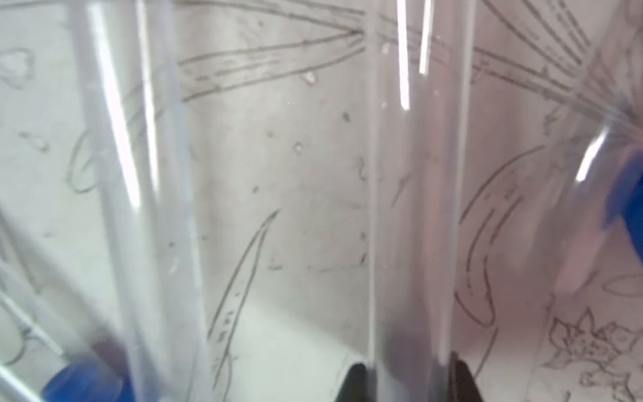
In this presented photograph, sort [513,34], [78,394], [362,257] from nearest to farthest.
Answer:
[513,34] → [362,257] → [78,394]

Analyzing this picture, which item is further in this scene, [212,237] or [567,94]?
[212,237]

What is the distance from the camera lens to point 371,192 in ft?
0.288

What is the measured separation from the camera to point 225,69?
0.267 ft

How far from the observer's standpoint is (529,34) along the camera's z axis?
0.220ft

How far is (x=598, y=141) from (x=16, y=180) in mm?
111

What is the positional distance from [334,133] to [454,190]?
0.025 m

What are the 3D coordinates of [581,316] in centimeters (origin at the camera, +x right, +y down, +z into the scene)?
(5.6, 2.3, 9.3)

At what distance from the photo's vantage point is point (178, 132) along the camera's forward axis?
0.293ft

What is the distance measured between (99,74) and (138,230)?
0.101 feet

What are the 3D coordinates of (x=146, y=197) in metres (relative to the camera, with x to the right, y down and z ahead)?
(-0.033, -0.002, 0.098)

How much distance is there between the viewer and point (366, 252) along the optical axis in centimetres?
9.5

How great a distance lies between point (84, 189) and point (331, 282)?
5.1cm

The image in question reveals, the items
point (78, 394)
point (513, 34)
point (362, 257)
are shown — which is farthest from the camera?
point (78, 394)

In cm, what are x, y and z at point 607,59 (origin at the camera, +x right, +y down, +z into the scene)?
(4.7, -2.2, 6.6)

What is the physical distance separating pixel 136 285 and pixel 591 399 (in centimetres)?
10.6

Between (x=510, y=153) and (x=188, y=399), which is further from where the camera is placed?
(x=188, y=399)

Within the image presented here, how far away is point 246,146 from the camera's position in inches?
3.47

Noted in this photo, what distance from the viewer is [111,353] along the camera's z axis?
0.123m

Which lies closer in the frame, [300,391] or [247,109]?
[247,109]

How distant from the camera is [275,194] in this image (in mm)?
92

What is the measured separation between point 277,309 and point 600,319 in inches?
2.75

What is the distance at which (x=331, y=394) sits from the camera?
118mm
